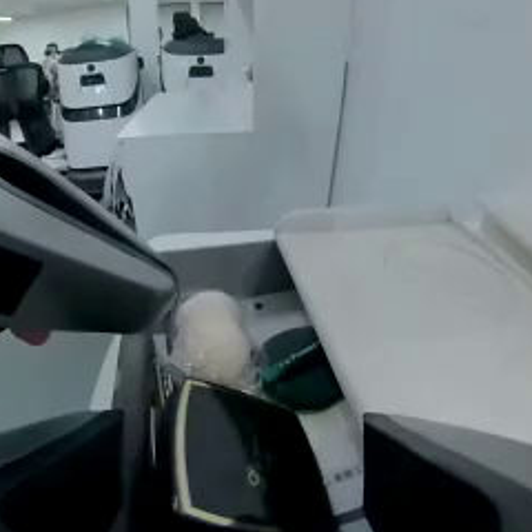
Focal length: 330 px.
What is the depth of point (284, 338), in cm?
20.3
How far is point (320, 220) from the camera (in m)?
0.215
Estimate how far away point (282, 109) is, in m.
0.764
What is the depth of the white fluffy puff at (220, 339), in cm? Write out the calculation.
True span ≈ 4.6 cm
Opposite edges: (171, 339), (253, 339)
Span in the image = 253 - 171 = 82 px
Depth = focal length * true span / span in the image = 330 * 4.6 / 82 = 18.5 cm
